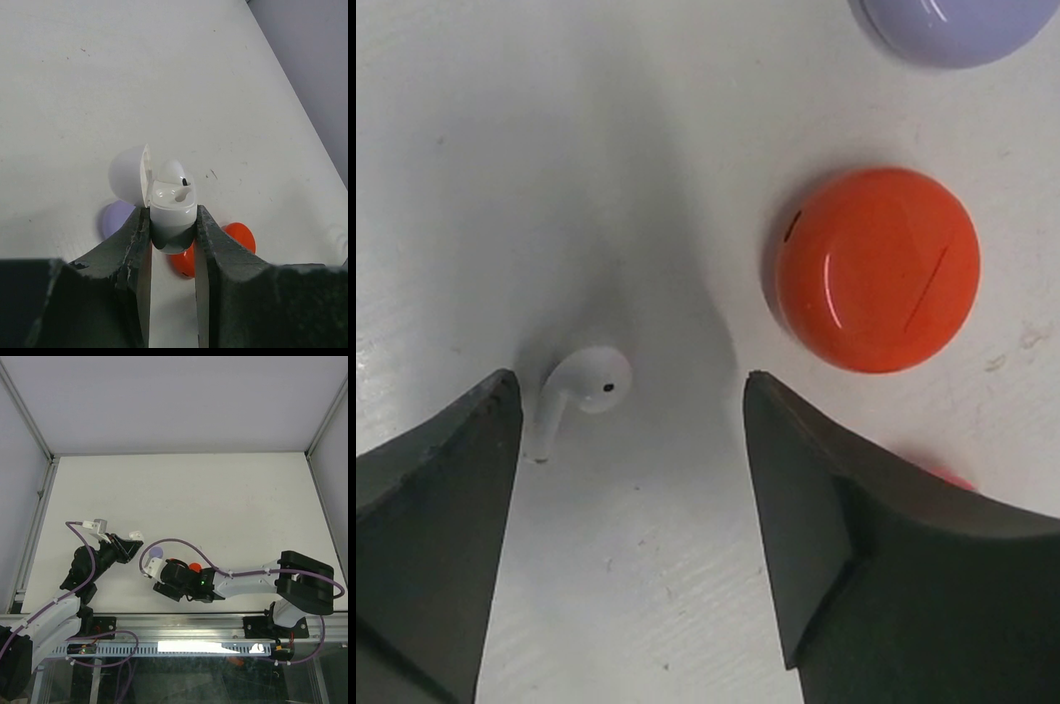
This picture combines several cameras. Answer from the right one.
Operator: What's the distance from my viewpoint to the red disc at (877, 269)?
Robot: Around 0.145 metres.
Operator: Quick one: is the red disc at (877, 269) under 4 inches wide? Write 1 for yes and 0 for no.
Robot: 1
